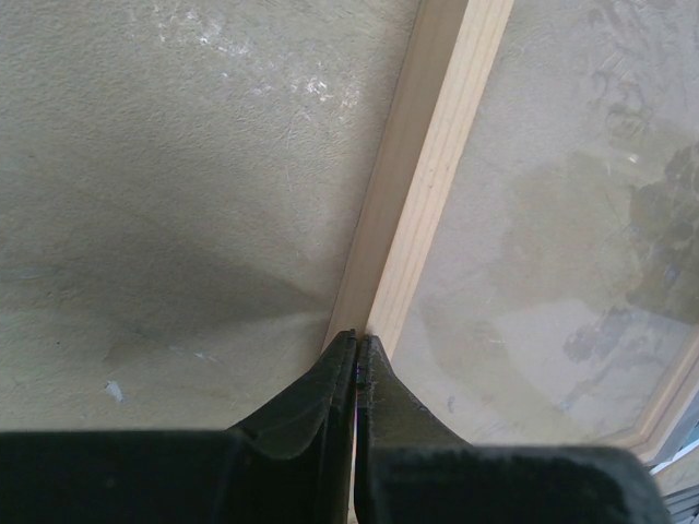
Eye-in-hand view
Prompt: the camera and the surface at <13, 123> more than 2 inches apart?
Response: yes

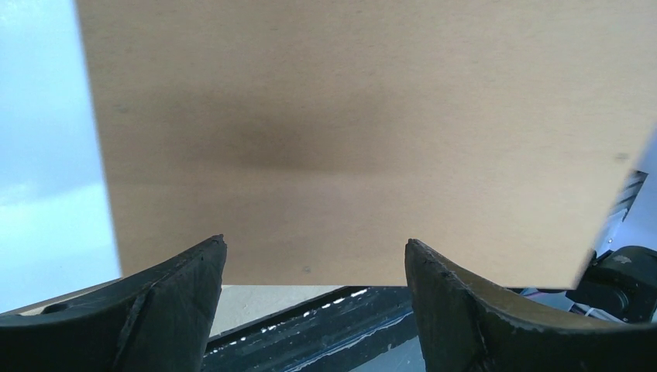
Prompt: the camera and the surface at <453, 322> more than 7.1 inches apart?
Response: no

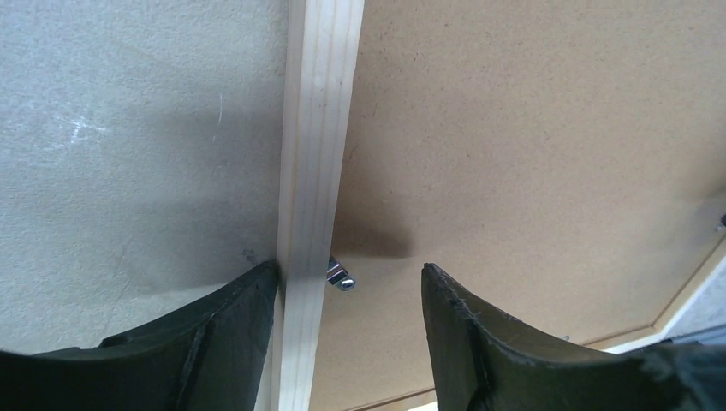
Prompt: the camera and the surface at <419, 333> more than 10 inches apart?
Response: no

